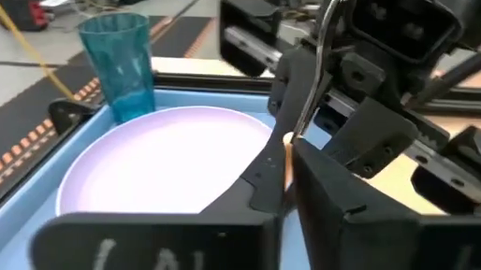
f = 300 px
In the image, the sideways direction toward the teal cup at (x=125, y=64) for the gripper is left.
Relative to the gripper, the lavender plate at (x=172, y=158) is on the left.
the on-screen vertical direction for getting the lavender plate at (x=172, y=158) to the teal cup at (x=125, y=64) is up
